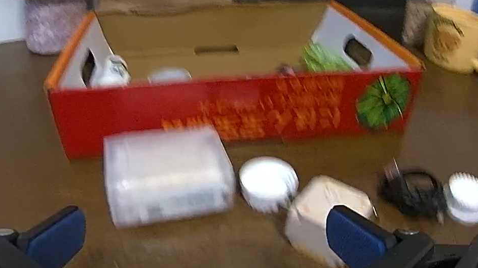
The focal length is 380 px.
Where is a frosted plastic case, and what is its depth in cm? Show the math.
Position in the image: (159, 174)
Edge pixels: (105, 183), (230, 163)
Span in the image = √((230 − 105)² + (183 − 163)²) = 127 px
Actual span ≈ 8.3 cm
Depth = focal length × actual span / span in the image = 380 × 8.3 / 127 = 24.8 cm
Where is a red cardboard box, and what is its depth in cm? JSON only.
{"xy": [232, 46], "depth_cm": 51.5}
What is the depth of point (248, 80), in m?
0.288
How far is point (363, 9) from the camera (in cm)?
50.6
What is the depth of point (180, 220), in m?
0.254
